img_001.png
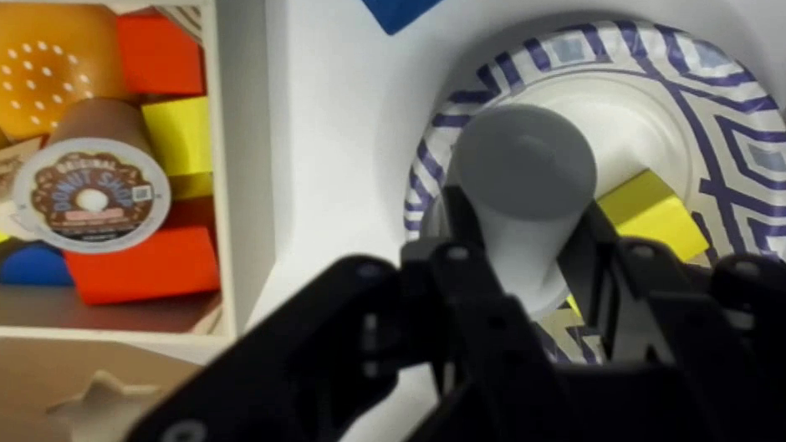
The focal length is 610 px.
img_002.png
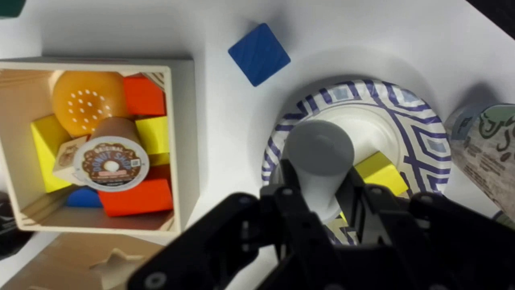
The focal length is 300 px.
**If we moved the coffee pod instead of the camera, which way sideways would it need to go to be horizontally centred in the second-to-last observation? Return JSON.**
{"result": "right"}

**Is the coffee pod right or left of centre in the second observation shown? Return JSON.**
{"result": "left"}

